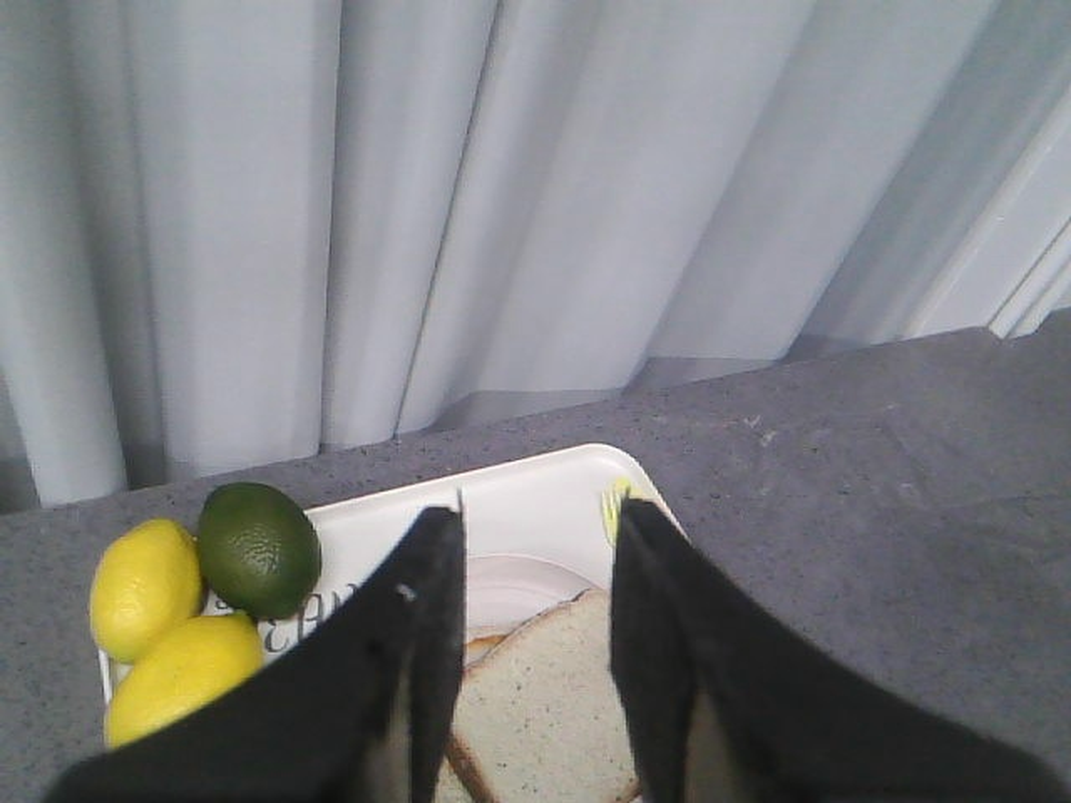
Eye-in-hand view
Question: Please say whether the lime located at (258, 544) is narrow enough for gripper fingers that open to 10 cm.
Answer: yes

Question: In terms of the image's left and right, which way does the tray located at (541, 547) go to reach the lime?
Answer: left

